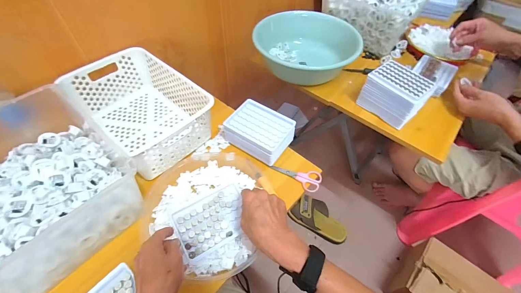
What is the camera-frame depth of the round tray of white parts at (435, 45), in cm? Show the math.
Opposite edges: (406, 38), (473, 49)
Actual span across the line of sight: about 22.4 cm
Span in the image = sqrt((473 - 406)^2 + (49 - 38)^2) = 68 px
Focal length: about 240 px
Depth = focal length * actual span / span in the image = 240 * 22.4 / 68 = 79.1 cm
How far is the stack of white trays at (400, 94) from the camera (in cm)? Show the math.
Opposite edges: (368, 74), (421, 108)
Actual span across the line of sight: about 15.7 cm
Span in the image = sqrt((421 - 368)^2 + (108 - 74)^2) = 63 px
Depth = focal length * actual span / span in the image = 240 * 15.7 / 63 = 59.8 cm
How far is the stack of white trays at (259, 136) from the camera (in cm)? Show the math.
Opposite edges: (231, 114), (287, 147)
Actual span across the line of sight: about 14.8 cm
Span in the image = sqrt((287 - 231)^2 + (147 - 114)^2) = 65 px
Depth = focal length * actual span / span in the image = 240 * 14.8 / 65 = 54.6 cm
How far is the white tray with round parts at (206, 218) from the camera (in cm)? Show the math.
Opposite edges: (176, 235), (241, 198)
Actual span across the line of sight: about 13.4 cm
Span in the image = sqrt((241 - 176)^2 + (235 - 198)^2) = 75 px
Depth = focal length * actual span / span in the image = 240 * 13.4 / 75 = 42.9 cm
